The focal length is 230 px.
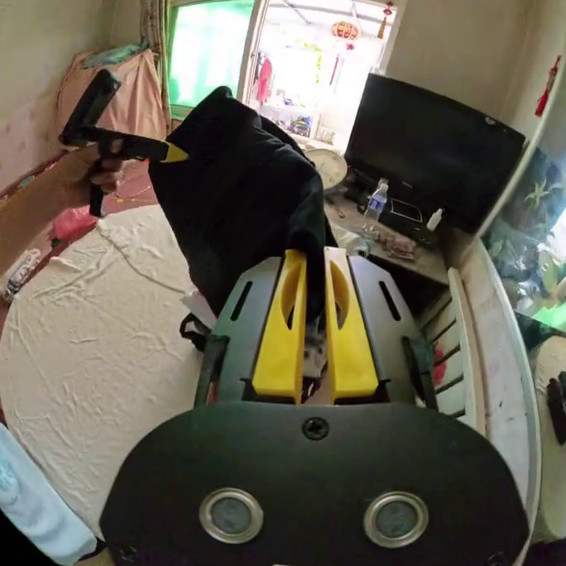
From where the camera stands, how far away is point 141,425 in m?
0.427

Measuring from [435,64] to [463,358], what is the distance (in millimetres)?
1257

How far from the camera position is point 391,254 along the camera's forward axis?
2.875 feet

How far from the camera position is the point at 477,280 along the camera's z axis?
2.319 ft

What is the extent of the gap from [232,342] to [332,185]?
1089 millimetres

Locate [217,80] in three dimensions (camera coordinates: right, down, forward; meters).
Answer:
(-0.558, -1.490, 1.303)

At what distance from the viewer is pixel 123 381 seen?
1.588 ft

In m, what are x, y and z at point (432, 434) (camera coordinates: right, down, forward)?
(0.034, 0.038, 0.042)

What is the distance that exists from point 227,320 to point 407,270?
92.3cm

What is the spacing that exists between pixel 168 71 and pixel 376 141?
5.688ft

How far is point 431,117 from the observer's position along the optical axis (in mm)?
679

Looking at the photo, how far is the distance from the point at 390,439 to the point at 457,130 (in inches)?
43.49

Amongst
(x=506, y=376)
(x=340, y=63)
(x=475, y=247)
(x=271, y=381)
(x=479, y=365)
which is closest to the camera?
(x=271, y=381)

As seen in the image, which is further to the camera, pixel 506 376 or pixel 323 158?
pixel 323 158

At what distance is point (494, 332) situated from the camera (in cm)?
53.8

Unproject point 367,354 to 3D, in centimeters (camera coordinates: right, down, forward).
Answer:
(2.6, 2.3, 6.8)

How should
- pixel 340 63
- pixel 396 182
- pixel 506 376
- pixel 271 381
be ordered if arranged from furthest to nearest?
1. pixel 340 63
2. pixel 396 182
3. pixel 506 376
4. pixel 271 381

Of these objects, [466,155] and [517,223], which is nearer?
[517,223]

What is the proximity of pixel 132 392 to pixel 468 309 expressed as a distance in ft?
3.595

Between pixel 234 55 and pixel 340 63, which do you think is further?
pixel 340 63

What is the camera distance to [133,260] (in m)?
0.722

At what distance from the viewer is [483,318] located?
2.013 ft

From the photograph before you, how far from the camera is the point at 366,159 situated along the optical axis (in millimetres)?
1016
